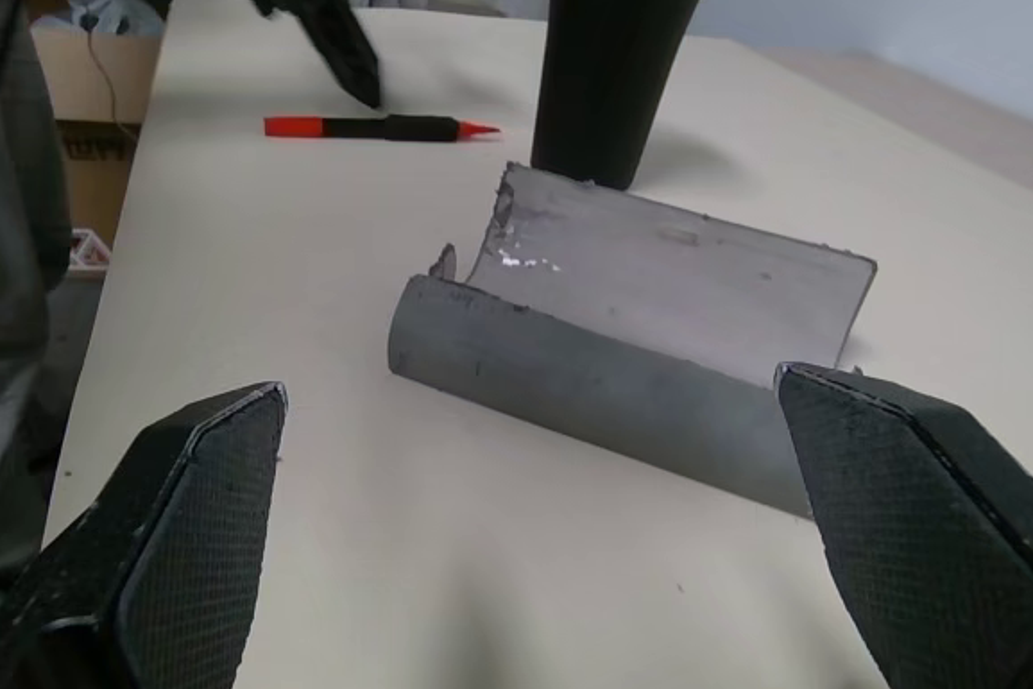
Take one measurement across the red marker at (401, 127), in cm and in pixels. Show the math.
Actual size ≈ 14.4 cm
Edges: (265, 127), (495, 127)
Apparent size = 495 - 265 = 230 px
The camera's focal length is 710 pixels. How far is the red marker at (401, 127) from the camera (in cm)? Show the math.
Depth = focal length · actual size / apparent size = 710 · 14.4 / 230 = 44.5 cm
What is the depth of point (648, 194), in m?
0.412
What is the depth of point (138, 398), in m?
0.222
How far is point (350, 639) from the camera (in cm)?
16.5
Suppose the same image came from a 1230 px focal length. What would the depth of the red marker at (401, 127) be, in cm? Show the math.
Depth = focal length · actual size / apparent size = 1230 · 14.4 / 230 = 77.0 cm
